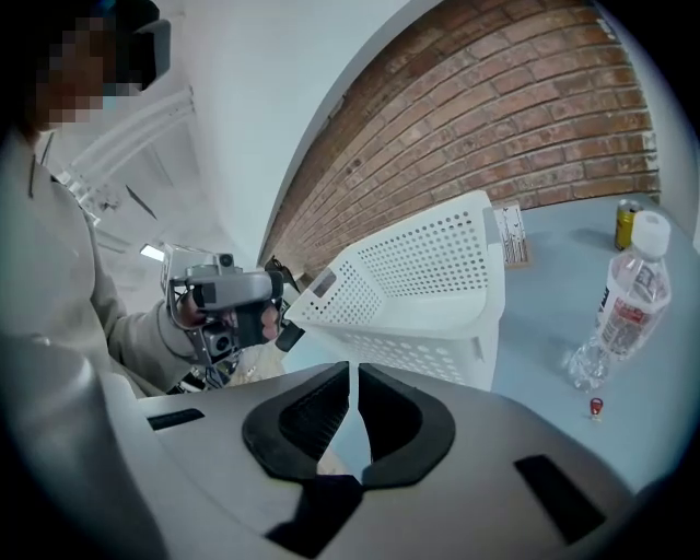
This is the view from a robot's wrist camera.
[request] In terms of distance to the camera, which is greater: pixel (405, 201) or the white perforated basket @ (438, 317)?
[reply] pixel (405, 201)
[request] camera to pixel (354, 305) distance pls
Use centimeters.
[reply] 44.8
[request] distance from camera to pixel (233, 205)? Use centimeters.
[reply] 175.9
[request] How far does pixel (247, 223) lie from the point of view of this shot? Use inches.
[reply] 75.2
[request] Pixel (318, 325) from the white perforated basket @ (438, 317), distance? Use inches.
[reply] 10.9
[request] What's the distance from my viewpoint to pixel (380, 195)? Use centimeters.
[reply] 73.8
